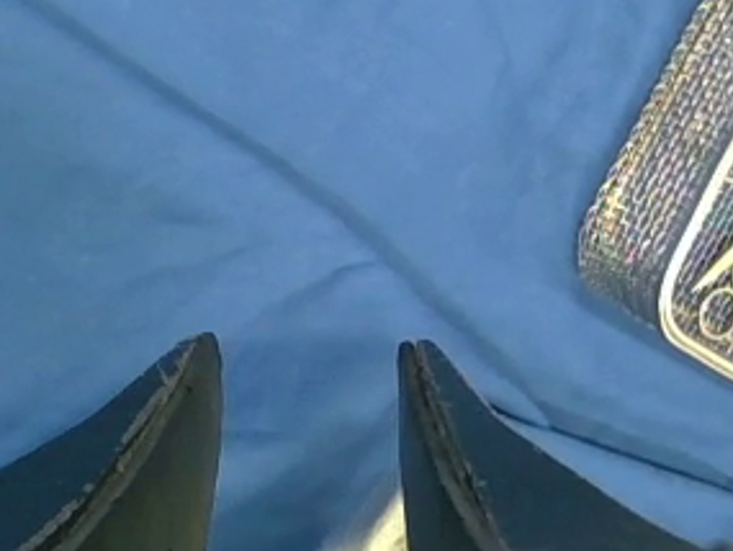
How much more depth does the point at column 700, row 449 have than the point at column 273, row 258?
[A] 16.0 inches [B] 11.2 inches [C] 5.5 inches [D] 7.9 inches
C
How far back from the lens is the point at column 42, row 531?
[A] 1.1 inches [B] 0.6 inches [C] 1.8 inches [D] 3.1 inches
D
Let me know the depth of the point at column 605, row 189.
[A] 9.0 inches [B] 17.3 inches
B
